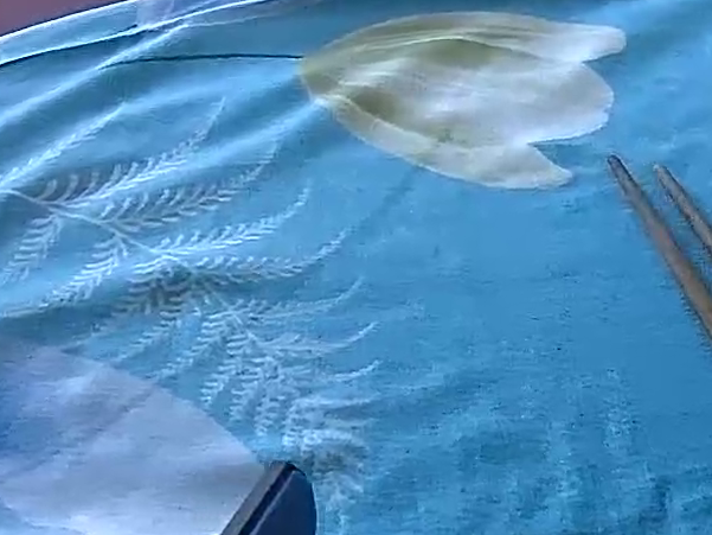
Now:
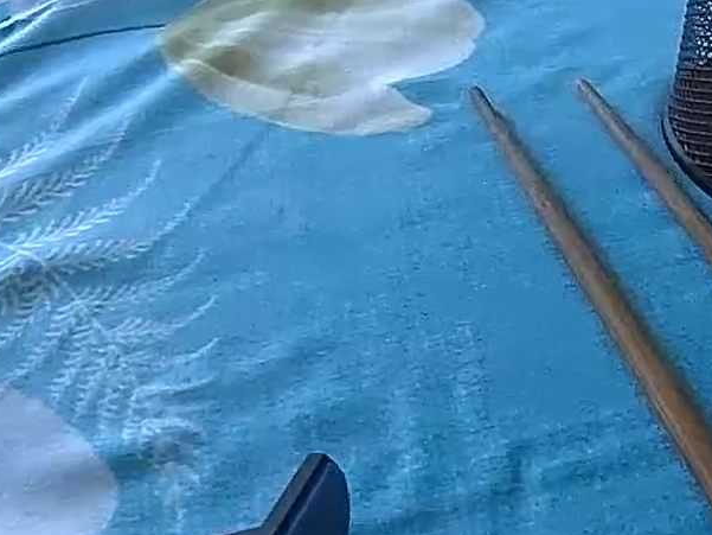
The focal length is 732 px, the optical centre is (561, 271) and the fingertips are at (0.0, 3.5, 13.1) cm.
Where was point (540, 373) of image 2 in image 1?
[680, 418]
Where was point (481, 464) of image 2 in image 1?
[631, 493]
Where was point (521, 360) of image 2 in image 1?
[664, 405]
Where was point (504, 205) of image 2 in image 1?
[644, 268]
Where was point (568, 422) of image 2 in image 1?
[705, 463]
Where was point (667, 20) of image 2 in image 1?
out of view
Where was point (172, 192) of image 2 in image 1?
[324, 220]
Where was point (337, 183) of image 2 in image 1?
[488, 230]
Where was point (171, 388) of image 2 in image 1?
[332, 403]
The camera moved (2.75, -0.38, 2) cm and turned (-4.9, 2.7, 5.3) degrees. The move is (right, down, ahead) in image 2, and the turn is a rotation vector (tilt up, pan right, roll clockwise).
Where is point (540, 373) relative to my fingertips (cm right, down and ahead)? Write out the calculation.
Same point in image 1: (680, 418)
Lens distortion: small
Corrected for the turn = (680, 418) rotated by (4.9, -2.7, -5.3) degrees = (654, 343)
Parallax in x = 654 - 540 = 114 px
Pixels from centre = 654 - 561 = 93 px
Depth = (focal length · move right - pixels from centre · move ahead) / parallax = (732 · 2.75 - 93 · 2) / 114 = (2013 - 186) / 114 = 1827 / 114 = 16.0 cm
Right of the camera = (x - centre x) · depth / focal length = (540 - 561) · 16.0 / 732 = -0.5 cm
Down from the camera = (y - centre y) · depth / focal length = (373 - 271) · 16.0 / 732 = 2.2 cm
Offset = (right, down, depth) - fingertips = (-0.5, 2.2, 16.0) - (0.0, 3.5, 13.1) = (-0.5, -1.3, 2.9) cm
If I closed now, would that point be between the fingertips? no
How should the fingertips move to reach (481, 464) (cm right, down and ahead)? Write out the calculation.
Same point in image 1: (631, 493)
Lens distortion: small
Corrected for the turn = (631, 493) rotated by (4.9, -2.7, -5.3) degrees = (612, 420)
Parallax in x = 612 - 481 = 131 px
Pixels from centre = 612 - 561 = 51 px
Depth = (focal length · move right - pixels from centre · move ahead) / parallax = (732 · 2.75 - 51 · 2) / 131 = (2013 - 102) / 131 = 1911 / 131 = 14.6 cm
Right of the camera ≈ -1.6 cm
Down from the camera ≈ 4.0 cm
Offset = (right, down, depth) - fingertips = (-1.6, 4.0, 14.6) - (0.0, 3.5, 13.1) = (-1.6, 0.5, 1.5) cm
If I closed now, would that point be between the fingertips? maybe
